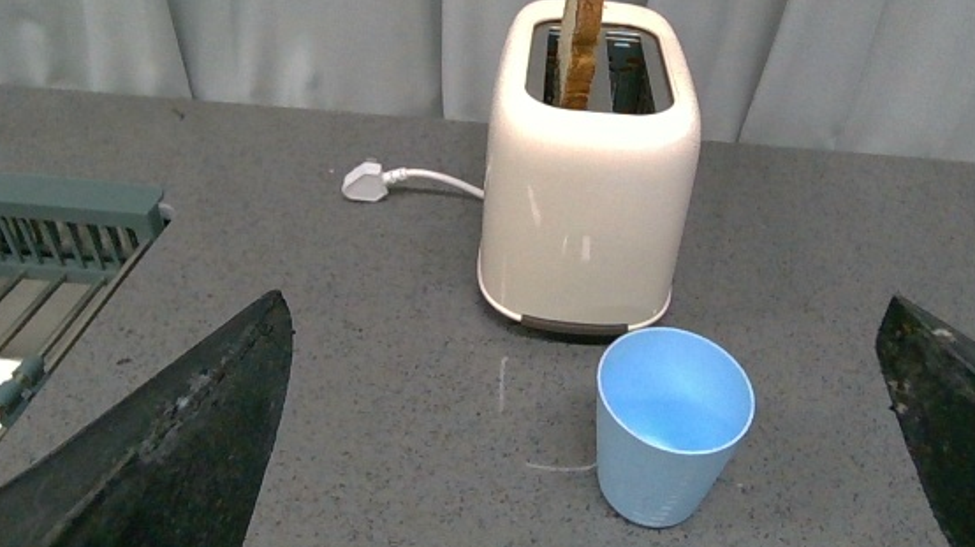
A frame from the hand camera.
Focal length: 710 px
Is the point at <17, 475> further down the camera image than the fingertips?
Yep
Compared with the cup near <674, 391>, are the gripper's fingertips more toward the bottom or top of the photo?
Top
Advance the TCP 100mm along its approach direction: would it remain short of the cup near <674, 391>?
Yep
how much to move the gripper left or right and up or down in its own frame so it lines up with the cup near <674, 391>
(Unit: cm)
Right: 7.9cm, then down: 22.4cm
